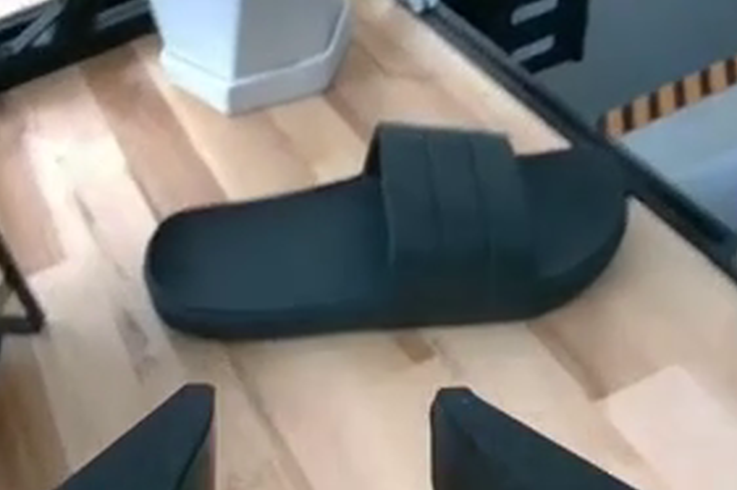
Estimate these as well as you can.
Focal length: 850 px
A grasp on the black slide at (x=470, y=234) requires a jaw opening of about 99 mm.
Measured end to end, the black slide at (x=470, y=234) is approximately 238 mm.
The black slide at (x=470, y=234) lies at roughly 388 mm from the camera.
